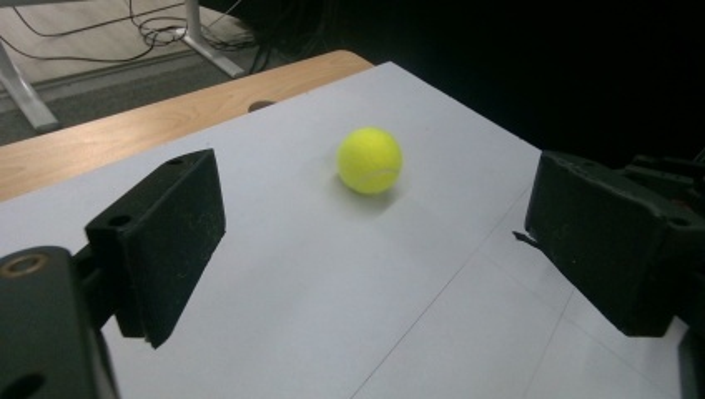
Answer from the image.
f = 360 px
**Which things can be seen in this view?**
A tennis ball, two black gripper fingers, a white-covered wooden table, table legs and some cables.

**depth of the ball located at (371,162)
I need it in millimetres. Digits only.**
339

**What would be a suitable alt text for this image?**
Open black gripper facing a tennis ball on a white tabletop.

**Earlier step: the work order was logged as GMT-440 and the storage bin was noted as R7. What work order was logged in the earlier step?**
The work order was GMT-440.

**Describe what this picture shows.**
A bright yellow-green tennis ball sits on a white surface over a wooden table, with two black gripper fingers on either side of the view and cables on the floor behind.

